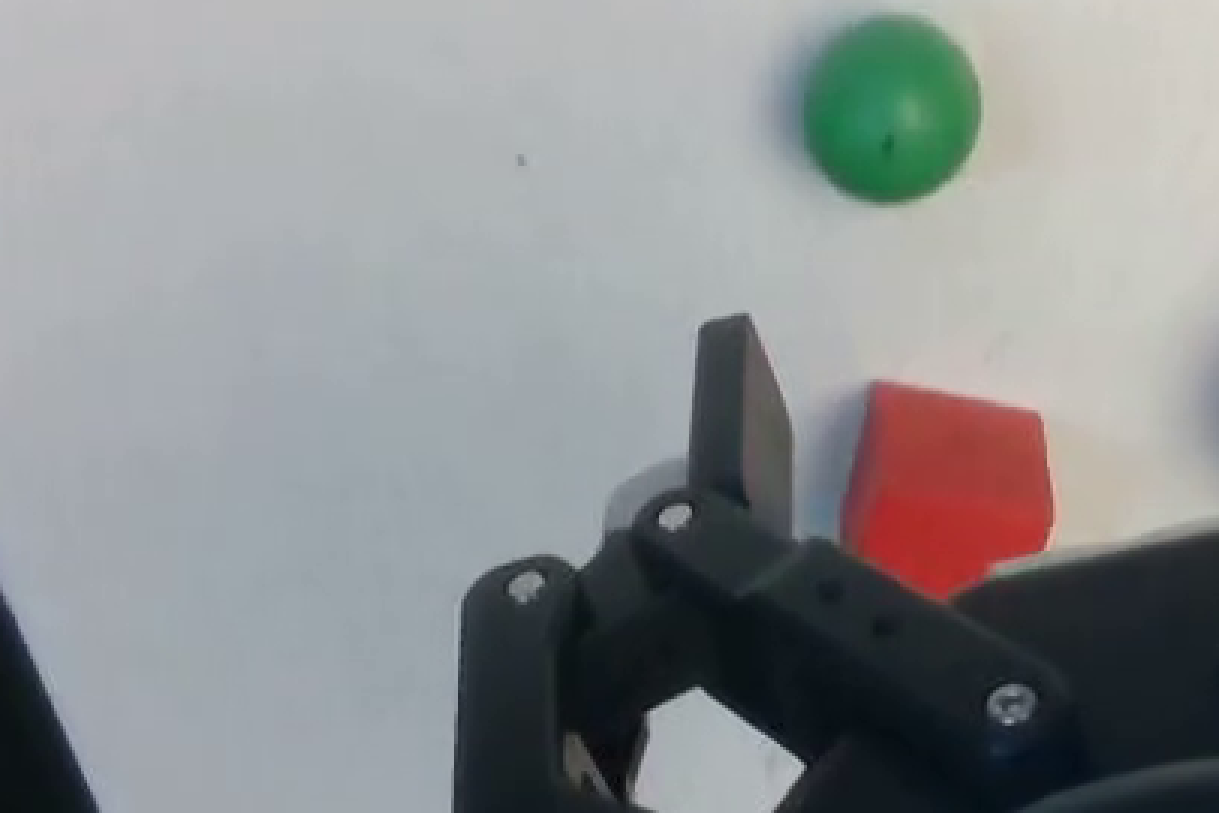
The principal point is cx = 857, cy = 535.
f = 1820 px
Identify the green ball and give its position relative to the camera as x, y, z in millimetres, using the axes x right, y down, z forward. -> (7, -101, 422)
